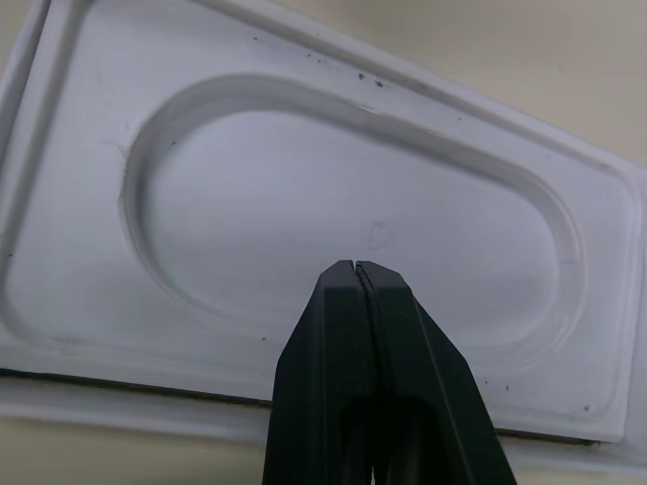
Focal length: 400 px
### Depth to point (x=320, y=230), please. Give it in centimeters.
10.3

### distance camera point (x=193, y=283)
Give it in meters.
0.090

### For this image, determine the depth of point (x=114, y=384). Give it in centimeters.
8.0

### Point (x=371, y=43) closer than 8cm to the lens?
No

